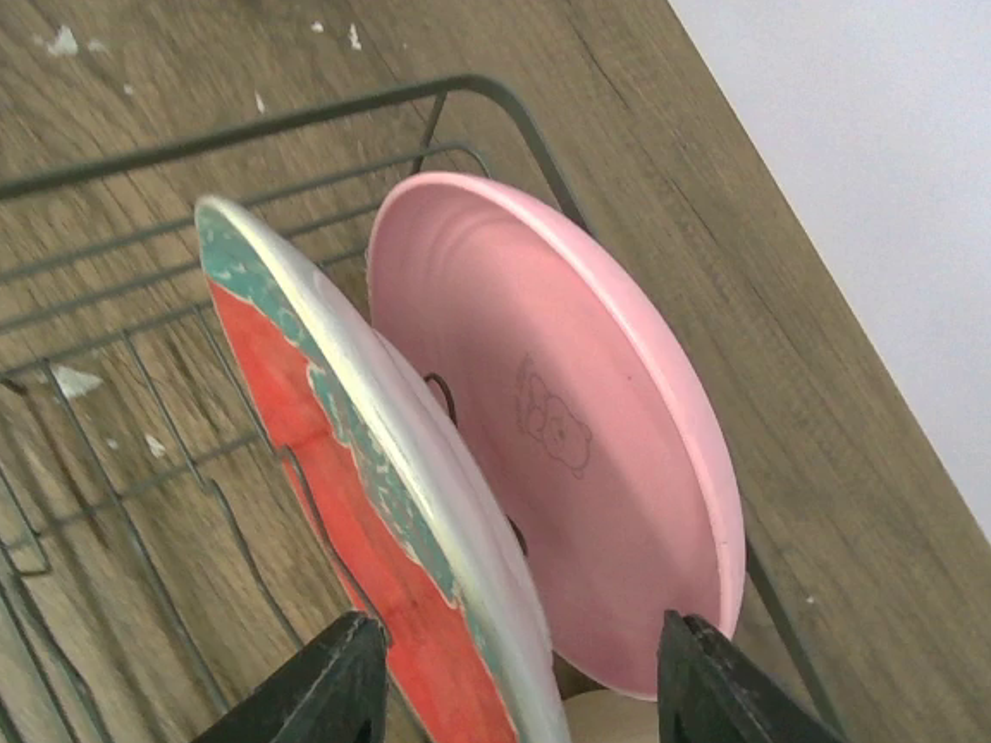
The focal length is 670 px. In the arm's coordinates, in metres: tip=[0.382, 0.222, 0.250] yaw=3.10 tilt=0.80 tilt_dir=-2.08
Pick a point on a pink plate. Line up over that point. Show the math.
Pink plate: pixel (590, 432)
Where the gripper would land: (304, 604)
Offset right in the picture ≈ 0.075 m
Offset up in the picture ≈ 0.061 m
Picture right, in the arm's axes = (cos(yaw), sin(yaw)) = (cos(3.10), sin(3.10)) = (-0.999, 0.042)
Picture up, in the arm's axes = (-sin(yaw), cos(yaw)) = (-0.042, -0.999)
Move = offset right × picture right + offset up × picture up = 0.075 × (-0.999, 0.042) + 0.061 × (-0.042, -0.999) = (-0.077, -0.058) m
Target = tip + move = (0.382, 0.222) + (-0.077, -0.058) = (0.305, 0.164) m
Distance to move = √((-0.077)² + (-0.058)²) = 0.096 m
Lined up before the move (within 0.02 m)? 0.096 ≥ 0.02, so no
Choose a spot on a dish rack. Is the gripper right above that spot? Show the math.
Dish rack: pixel (140, 539)
Where the gripper would land: (304, 604)
Offset right in the picture ≈ -0.070 m
Offset up in the picture ≈ 0.026 m
Picture right, in the arm's axes = (cos(yaw), sin(yaw)) = (cos(3.10), sin(3.10)) = (-0.999, 0.042)
Picture up, in the arm's axes = (-sin(yaw), cos(yaw)) = (-0.042, -0.999)
Move = offset right × picture right + offset up × picture up = -0.070 × (-0.999, 0.042) + 0.026 × (-0.042, -0.999) = (0.069, -0.029) m
Target = tip + move = (0.382, 0.222) + (0.069, -0.029) = (0.451, 0.193) m
Distance to move = √(0.069² + (-0.029)²) = 0.075 m
Lined up (within 0.02 m)? 0.075 ≥ 0.02, so no
